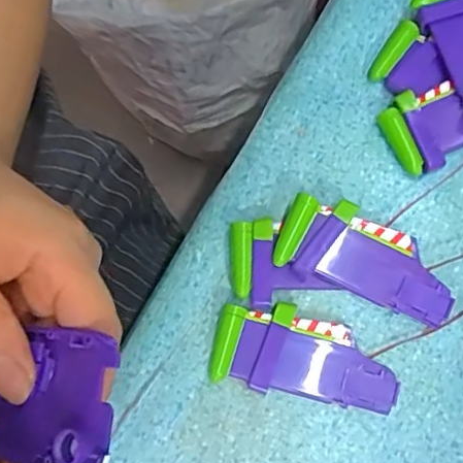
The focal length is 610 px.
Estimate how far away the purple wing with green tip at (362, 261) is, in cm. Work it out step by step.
Opposite edges: (279, 229), (452, 298)
Real span ≈ 9.3 cm
Span in pixels = √((452 − 279)² + (298 − 229)²) = 186 px
Depth = focal length × real span ÷ span in pixels = 610 × 9.3 ÷ 186 = 30.5 cm
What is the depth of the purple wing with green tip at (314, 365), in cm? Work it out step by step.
Opposite edges: (211, 349), (399, 383)
Real span ≈ 9.3 cm
Span in pixels = √((399 − 211)² + (383 − 349)²) = 191 px
Depth = focal length × real span ÷ span in pixels = 610 × 9.3 ÷ 191 = 29.7 cm
